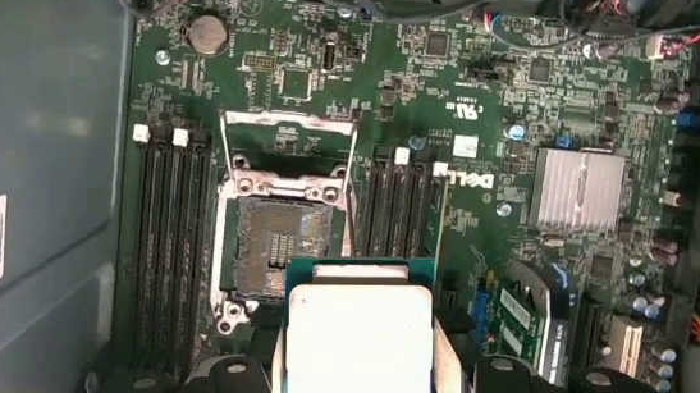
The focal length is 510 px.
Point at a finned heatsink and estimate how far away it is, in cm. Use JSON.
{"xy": [579, 188], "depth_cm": 27.7}
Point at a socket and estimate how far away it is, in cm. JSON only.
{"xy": [283, 234], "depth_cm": 28.1}
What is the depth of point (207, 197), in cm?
28.0
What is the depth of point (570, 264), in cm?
28.9
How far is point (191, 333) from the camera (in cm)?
28.7
